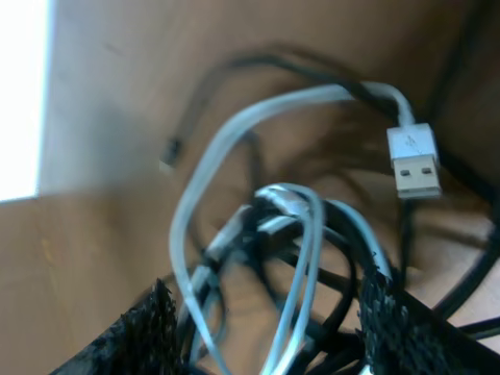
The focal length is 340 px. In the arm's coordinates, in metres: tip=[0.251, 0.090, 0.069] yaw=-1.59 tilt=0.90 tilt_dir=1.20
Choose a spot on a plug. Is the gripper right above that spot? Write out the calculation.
Plug: at (413, 150)
Where the gripper would land: (374, 258)
Offset right in the picture ≈ 0.010 m
Offset up in the picture ≈ 0.043 m
Picture right, in the arm's axes = (cos(yaw), sin(yaw)) = (cos(-1.59), sin(-1.59)) = (-0.019, -1.000)
Picture up, in the arm's axes = (-sin(yaw), cos(yaw)) = (1.000, -0.019)
Move = offset right * picture right + offset up * picture up = 0.010 * (-0.019, -1.000) + 0.043 * (1.000, -0.019) = (0.043, -0.011) m
Target = tip + move = (0.251, 0.090) + (0.043, -0.011) = (0.294, 0.079) m
Distance to move = sqrt(0.043^2 + (-0.011)^2) = 0.044 m
Lined up (within 0.02 m)? 0.044 >= 0.02, so no
